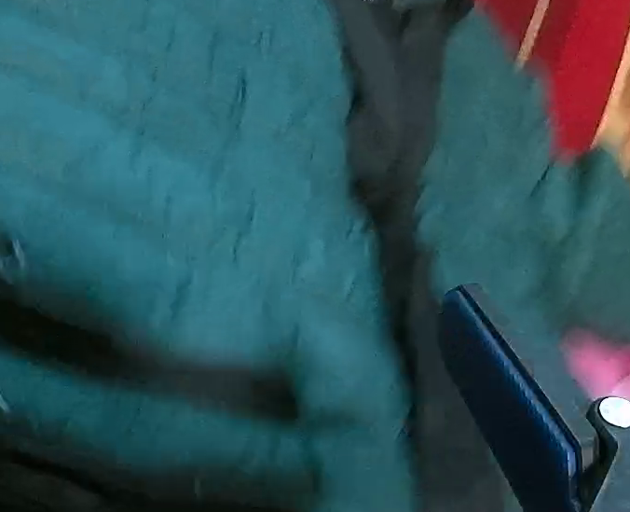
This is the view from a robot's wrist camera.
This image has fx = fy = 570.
please estimate depth for the surface at <265, 297>
Reply in plain English.
Answer: 0.200 meters or so.
hey which is further back, the jacket located at <132, 103> or the surface at <225, 494>
Reply in plain English.
Answer: the jacket located at <132, 103>
Measure the straight-line distance from the surface at <311, 142> to the surface at <620, 92>. Reply in plain English.
Answer: Looks like 0.457 meters.
camera-to-surface at <310, 178> minus camera-to-surface at <367, 431>? Reply in plain English.
Answer: Around 0.088 meters, I think.
